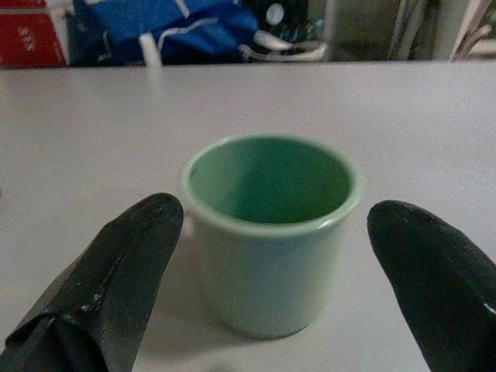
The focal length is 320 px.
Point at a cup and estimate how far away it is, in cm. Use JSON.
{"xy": [266, 233], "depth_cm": 12.0}
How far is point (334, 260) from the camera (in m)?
0.164
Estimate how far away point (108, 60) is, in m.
0.665
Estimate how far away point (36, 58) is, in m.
0.658
